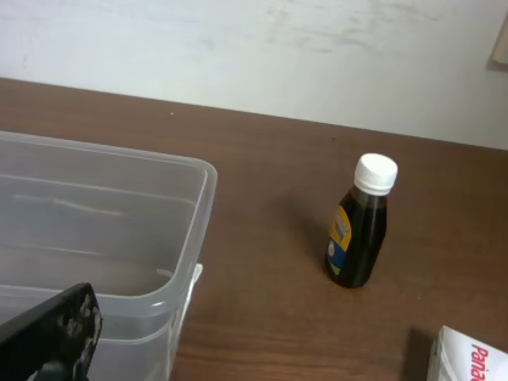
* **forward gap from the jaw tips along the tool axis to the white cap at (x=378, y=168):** 194 millimetres
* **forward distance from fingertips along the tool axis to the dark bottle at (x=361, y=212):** 190 millimetres
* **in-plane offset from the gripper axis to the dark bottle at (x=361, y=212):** right by 54 millimetres, down by 92 millimetres
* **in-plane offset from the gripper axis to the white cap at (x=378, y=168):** right by 65 millimetres, down by 56 millimetres
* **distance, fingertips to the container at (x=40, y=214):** 276 millimetres
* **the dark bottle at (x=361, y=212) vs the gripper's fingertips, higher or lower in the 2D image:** higher
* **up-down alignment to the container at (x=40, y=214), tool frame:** down by 89 millimetres
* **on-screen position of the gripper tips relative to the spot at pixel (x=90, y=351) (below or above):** above
